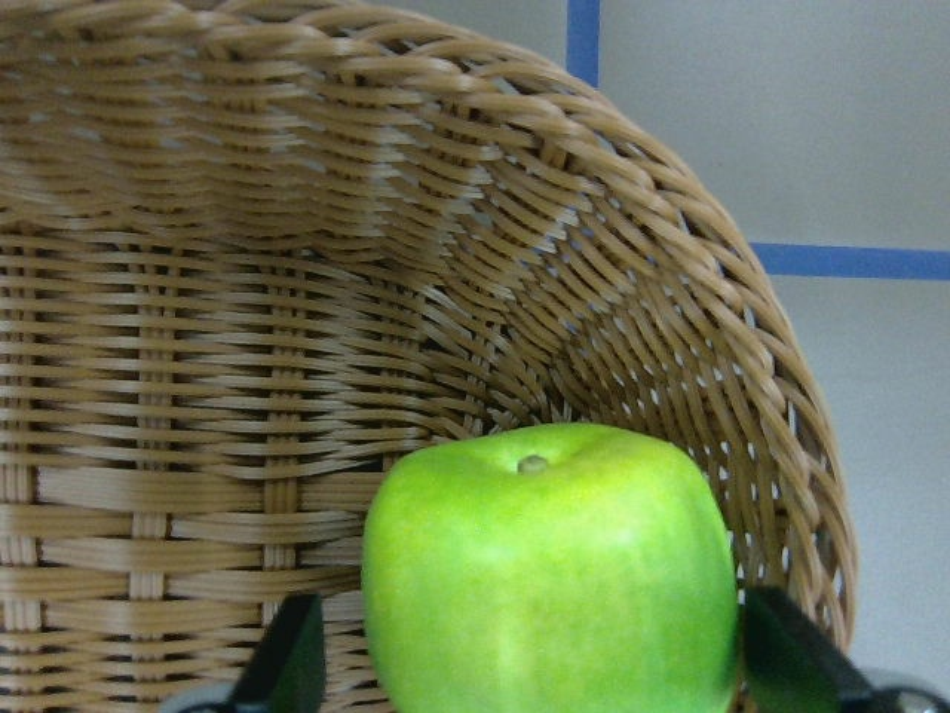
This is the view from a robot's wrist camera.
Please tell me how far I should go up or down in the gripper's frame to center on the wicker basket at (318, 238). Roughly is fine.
Up: 9 cm
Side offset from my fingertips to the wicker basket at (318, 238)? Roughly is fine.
Left: 6 cm
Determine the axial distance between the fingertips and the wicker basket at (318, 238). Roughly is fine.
3 cm
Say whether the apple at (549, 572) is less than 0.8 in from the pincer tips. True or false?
False
